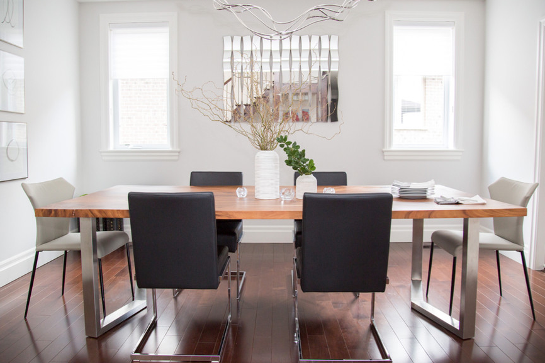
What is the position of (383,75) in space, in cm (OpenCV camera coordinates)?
(124, -119, 404)

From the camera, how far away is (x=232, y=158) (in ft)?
13.5

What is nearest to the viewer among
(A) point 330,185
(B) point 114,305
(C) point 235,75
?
(B) point 114,305

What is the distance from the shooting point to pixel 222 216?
1.88 metres

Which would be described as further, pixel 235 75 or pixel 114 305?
pixel 235 75

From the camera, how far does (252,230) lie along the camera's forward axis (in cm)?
414

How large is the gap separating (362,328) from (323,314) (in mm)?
284

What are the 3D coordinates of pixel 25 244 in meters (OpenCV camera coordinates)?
(-2.21, 0.56, 3.20)

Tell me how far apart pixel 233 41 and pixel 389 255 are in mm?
2852

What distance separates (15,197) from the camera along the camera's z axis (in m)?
3.07

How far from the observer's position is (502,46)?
3.74 metres

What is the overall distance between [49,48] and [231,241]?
2.71 meters

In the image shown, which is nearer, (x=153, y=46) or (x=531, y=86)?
(x=531, y=86)

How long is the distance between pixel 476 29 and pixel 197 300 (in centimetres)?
407

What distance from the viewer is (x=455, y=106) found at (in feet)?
13.5

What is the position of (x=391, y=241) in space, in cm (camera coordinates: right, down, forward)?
(136, 68, 417)

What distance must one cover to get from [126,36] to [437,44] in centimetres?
354

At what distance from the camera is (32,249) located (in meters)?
3.27

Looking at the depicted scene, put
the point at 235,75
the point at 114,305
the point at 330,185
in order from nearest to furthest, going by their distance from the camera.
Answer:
1. the point at 114,305
2. the point at 330,185
3. the point at 235,75

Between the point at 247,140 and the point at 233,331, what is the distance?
2.32 m

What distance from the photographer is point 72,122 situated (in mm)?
3926

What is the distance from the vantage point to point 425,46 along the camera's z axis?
13.4ft

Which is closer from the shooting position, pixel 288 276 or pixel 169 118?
pixel 288 276
